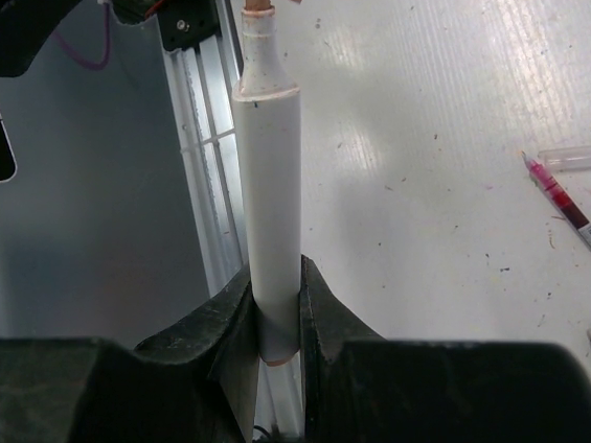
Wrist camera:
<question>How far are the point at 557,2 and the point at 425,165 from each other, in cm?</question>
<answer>Best guess: 14.5 cm.</answer>
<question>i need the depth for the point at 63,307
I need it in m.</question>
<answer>About 0.543 m from the camera.</answer>
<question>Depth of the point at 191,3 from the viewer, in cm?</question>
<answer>About 41.9 cm.</answer>
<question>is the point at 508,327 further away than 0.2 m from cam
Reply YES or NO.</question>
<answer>YES</answer>
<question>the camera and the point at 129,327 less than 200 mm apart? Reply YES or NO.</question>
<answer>NO</answer>
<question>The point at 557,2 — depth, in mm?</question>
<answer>The camera is 288 mm from the point at 557,2.</answer>
